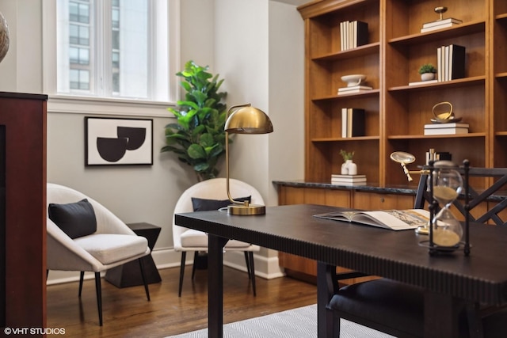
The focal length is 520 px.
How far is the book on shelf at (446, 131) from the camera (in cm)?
345.5
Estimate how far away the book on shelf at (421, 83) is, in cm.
360.3
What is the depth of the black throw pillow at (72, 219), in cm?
346.7
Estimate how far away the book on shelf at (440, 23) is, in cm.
347.3
